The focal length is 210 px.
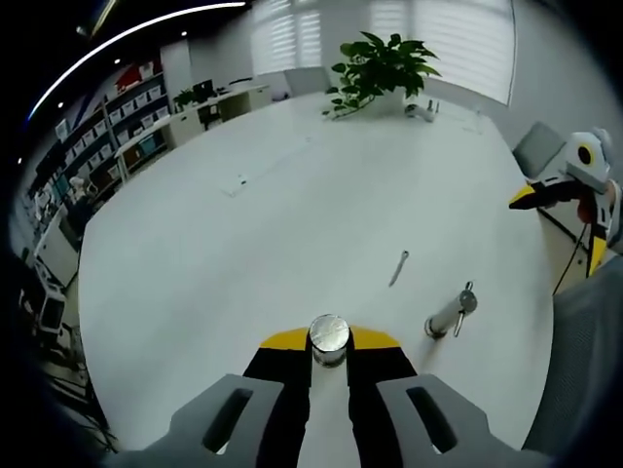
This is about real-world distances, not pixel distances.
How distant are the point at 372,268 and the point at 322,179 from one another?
0.196m

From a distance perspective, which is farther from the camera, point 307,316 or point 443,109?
point 443,109

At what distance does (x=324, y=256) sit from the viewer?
24.4cm

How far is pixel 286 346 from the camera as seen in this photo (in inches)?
3.44

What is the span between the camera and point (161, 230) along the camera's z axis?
0.961ft

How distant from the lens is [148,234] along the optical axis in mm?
289

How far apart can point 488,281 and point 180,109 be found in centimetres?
348.8

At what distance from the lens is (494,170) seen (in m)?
0.407

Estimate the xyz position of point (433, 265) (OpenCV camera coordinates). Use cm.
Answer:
(13.2, 3.2, 22.7)

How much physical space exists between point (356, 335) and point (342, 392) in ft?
0.320

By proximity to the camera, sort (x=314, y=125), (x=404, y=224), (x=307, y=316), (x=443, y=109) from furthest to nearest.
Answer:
(x=443, y=109), (x=314, y=125), (x=404, y=224), (x=307, y=316)

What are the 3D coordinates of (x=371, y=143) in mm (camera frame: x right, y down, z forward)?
(113, -235, 464)

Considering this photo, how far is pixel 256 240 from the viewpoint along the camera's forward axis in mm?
266

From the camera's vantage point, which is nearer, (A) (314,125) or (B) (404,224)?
(B) (404,224)

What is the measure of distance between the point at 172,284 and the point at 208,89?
3.607m

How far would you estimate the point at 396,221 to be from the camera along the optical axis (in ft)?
0.914

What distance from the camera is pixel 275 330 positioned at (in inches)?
7.34

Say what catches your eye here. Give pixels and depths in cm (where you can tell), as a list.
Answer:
- leafy plant [380,63]
- bare pin [329,334]: 9.8 cm
